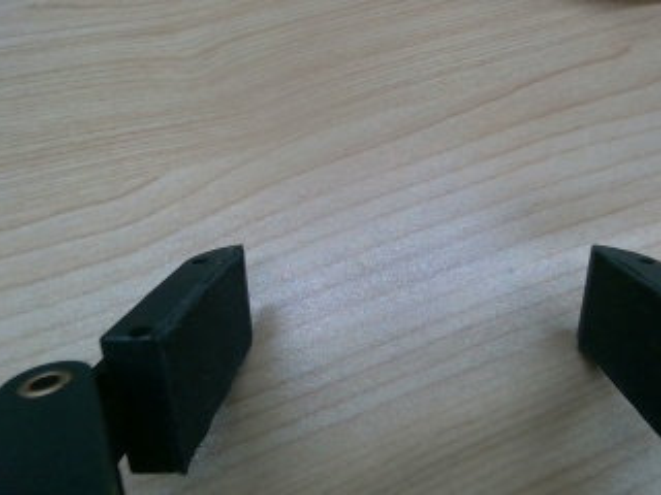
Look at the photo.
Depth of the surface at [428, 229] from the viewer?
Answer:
11.8 centimetres, roughly.
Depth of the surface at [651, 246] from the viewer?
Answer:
10.9 centimetres, roughly.
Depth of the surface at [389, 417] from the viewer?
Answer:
9.7 centimetres, roughly.
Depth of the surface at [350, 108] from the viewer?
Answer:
14.0 centimetres, roughly.
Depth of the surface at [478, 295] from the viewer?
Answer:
10.8 centimetres, roughly.
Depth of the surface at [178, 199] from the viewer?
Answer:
12.9 centimetres, roughly.
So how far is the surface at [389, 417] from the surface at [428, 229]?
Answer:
Around 4.8 centimetres.
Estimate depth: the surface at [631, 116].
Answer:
The depth is 13.0 centimetres.
